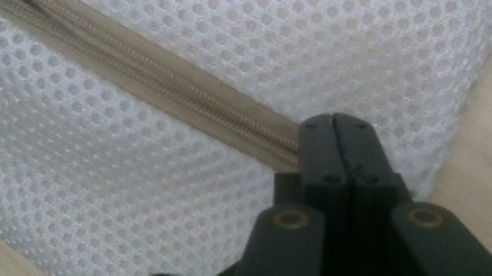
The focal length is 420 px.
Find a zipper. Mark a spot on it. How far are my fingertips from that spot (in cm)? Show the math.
Where the fingertips would meet: pixel (326, 146), depth ≈ 11.2 cm
Zipper: pixel (129, 59), depth ≈ 12.5 cm
Ahead = object depth - fingertip depth = 12.5 - 11.2 = 1.3 cm
Right of the fingertips ≈ -5.7 cm
Down from the fingertips ≈ -2.5 cm
Distance = √(ahead² + right² + down²) = √(1.3² + (-5.7)² + (-2.5)²) = 6.4 cm
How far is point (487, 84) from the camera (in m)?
0.112
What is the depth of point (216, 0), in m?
0.124
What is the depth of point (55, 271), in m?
0.129
